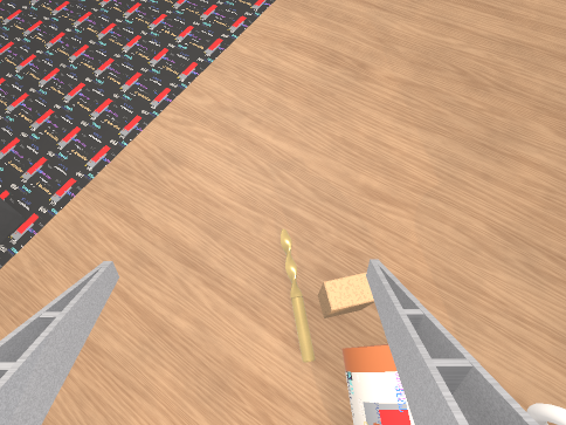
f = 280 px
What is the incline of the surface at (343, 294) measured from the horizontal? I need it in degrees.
around 0°
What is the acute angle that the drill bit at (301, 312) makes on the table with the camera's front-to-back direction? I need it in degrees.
around 6°
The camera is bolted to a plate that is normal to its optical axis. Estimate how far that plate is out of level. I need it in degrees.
around 27°
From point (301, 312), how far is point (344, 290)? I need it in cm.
around 5.4 centimetres
